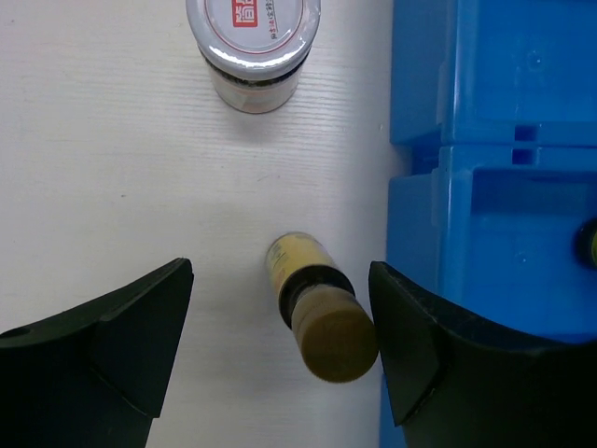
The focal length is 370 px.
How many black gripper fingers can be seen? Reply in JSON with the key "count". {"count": 2}
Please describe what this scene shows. Two black gripper fingers reach in over a pale surface, with a small bottle with a brownish cap between them. A jar with a silver-coloured lid stands at the top of the view. Blue plastic bins line the right side.
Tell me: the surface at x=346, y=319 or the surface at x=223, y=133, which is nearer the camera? The surface at x=346, y=319, by the look of it.
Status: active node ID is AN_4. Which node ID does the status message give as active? The active node ID is AN_4.
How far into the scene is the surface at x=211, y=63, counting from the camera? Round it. It's roughly 0.18 m from the lens.
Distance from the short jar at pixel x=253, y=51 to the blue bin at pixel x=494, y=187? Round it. Around 0.21 m, point to point.
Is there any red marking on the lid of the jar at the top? Yes, the lid has a red marking on it.
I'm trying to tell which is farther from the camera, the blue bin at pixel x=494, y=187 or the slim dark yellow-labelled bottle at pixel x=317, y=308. The blue bin, by depth.
